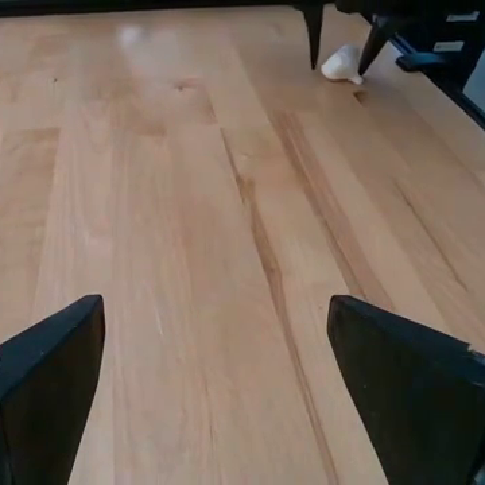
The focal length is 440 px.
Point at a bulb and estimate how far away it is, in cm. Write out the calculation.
Pixel: (341, 61)
Edge pixels: (321, 64), (357, 64)
Size in the image = 357 - 321 = 36 px
Actual size ≈ 3.5 cm
Distance from the camera = focal length × actual size / size in the image = 440 × 3.5 / 36 = 42.8 cm
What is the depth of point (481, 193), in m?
0.323
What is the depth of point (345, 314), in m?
0.100
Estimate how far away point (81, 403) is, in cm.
8.9
